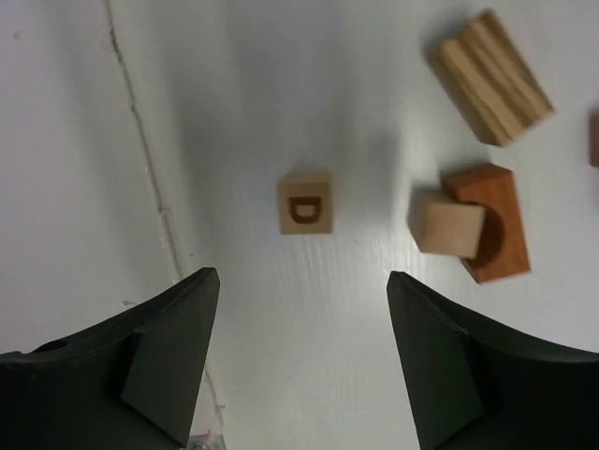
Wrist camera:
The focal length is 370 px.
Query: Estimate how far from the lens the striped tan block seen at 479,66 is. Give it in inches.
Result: About 6.9 inches.
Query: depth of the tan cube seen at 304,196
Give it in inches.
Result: Maybe 8.0 inches.
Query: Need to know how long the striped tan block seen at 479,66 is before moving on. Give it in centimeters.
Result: I make the striped tan block seen at 479,66 about 5.8 centimeters.
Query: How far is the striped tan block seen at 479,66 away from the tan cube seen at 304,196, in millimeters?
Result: Approximately 107 millimeters.
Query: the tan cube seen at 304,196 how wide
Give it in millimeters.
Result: Approximately 29 millimeters.
